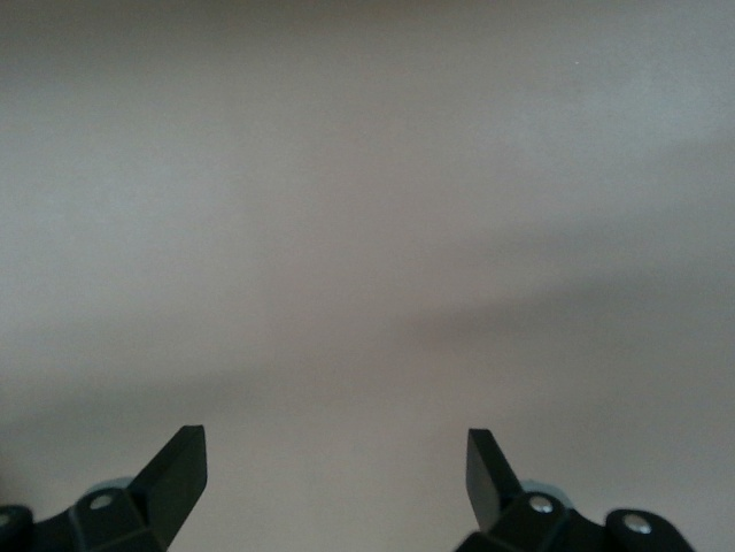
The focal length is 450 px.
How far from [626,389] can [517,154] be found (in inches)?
11.31

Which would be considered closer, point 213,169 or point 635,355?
point 213,169

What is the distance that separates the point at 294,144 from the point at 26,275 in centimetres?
31.3

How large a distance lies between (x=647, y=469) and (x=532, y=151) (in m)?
0.388

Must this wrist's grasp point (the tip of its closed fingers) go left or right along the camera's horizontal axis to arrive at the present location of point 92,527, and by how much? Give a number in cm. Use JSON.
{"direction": "left", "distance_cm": 5.1}

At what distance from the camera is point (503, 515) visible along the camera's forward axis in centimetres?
10.4

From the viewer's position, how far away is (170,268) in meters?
0.463

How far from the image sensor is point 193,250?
460 millimetres

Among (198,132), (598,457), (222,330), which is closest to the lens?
(198,132)

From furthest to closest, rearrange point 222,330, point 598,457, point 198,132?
point 598,457 > point 222,330 > point 198,132

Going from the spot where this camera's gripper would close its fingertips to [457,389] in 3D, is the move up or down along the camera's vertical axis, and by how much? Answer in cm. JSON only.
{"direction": "down", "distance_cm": 6.3}

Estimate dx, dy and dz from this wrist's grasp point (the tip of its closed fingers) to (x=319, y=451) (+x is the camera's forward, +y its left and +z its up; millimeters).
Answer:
(335, 46, -136)

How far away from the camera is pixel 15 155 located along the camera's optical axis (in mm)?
442

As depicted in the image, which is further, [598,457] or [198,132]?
[598,457]

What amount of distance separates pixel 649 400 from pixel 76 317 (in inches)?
24.99

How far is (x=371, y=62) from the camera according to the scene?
1.419 ft

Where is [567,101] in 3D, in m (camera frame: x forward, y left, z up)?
(0.441, -0.198, 0.176)

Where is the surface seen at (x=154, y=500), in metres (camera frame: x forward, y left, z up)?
(0.115, 0.056, -0.058)

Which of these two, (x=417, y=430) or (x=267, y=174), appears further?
(x=417, y=430)

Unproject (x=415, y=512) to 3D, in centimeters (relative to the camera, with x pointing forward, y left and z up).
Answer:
(51.3, -5.2, -27.2)

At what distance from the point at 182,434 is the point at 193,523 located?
466 mm

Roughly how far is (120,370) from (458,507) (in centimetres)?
41.2

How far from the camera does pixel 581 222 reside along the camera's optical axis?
18.15 inches

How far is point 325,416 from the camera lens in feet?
1.615

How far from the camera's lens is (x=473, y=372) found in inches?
19.13

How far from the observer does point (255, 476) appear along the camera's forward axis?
0.503 m

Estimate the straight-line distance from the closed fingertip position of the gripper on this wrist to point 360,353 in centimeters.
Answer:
31.8
